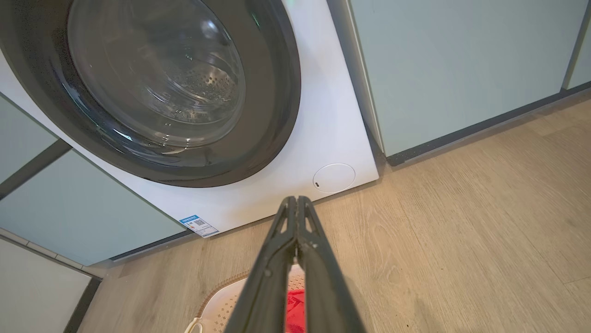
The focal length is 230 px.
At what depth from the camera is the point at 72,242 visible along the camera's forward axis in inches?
29.60

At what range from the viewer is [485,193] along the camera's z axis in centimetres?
49.4

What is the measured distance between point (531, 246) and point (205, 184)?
2.193 feet

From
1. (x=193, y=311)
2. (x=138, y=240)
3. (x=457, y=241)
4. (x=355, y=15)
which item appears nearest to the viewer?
(x=355, y=15)

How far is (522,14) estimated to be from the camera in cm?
37.9

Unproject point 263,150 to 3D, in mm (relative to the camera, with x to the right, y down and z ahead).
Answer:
(-61, -31, 474)

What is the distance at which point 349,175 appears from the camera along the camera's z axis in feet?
1.952

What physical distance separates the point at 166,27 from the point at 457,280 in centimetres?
68.5

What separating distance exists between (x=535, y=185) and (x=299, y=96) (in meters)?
0.535

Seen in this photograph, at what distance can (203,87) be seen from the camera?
0.443 meters

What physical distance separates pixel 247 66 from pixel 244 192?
33.8cm

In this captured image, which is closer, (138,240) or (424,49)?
(424,49)

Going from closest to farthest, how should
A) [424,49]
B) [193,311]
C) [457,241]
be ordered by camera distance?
[424,49] → [457,241] → [193,311]

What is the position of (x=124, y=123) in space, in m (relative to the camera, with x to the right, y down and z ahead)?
(-0.349, -0.087, 0.462)

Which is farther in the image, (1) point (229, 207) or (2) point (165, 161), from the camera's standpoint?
(1) point (229, 207)

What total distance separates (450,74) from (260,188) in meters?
0.501

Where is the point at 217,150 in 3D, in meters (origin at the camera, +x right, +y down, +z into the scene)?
(-0.166, -0.033, 0.497)

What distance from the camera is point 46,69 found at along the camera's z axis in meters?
0.361

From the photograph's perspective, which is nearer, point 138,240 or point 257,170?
point 257,170

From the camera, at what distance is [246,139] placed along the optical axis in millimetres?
470

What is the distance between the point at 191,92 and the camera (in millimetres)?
449

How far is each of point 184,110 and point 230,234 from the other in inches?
17.53

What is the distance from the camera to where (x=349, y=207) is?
625 millimetres
